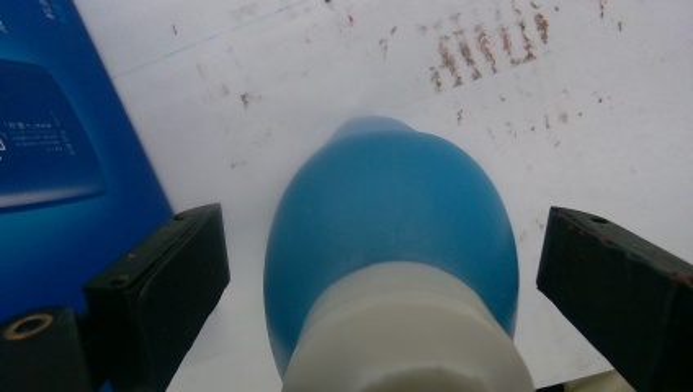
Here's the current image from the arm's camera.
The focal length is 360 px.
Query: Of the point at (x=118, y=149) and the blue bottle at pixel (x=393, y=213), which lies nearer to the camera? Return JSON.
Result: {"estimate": "blue bottle at pixel (x=393, y=213)"}
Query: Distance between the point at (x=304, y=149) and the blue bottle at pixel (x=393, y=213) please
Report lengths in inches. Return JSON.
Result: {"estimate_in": 4.7}
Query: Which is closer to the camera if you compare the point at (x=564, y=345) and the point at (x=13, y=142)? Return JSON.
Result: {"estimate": "point at (x=13, y=142)"}
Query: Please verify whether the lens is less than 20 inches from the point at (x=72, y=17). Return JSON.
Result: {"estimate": true}
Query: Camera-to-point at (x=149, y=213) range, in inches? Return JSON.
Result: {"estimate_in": 7.7}
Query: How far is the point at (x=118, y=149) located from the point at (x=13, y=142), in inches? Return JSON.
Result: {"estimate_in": 1.9}
